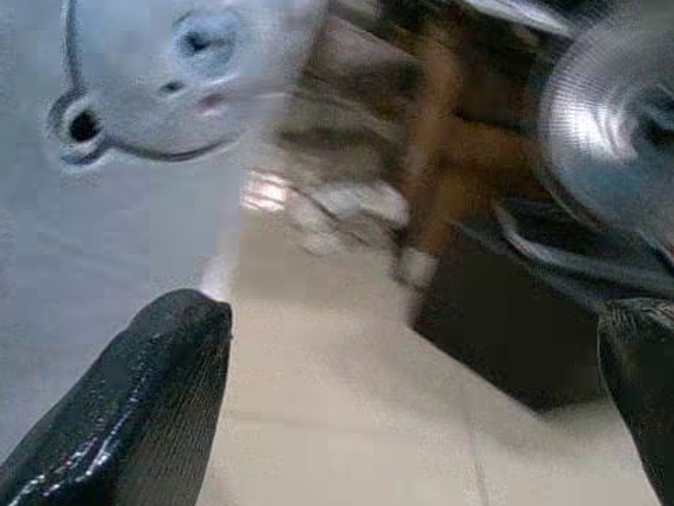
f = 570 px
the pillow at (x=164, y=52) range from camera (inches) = 7.4
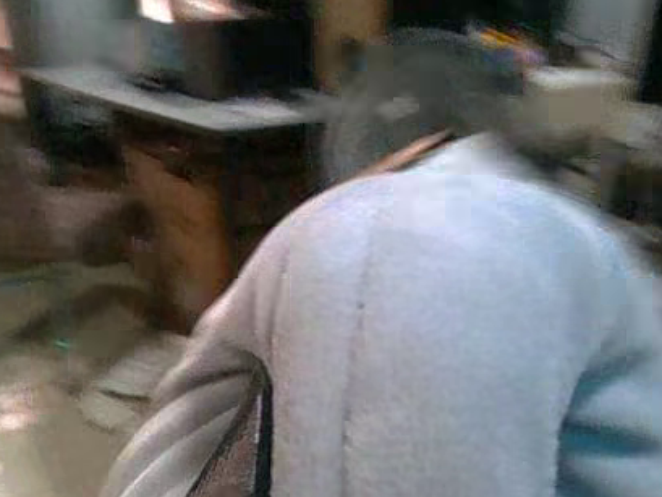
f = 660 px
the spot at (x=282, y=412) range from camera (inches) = 2.7
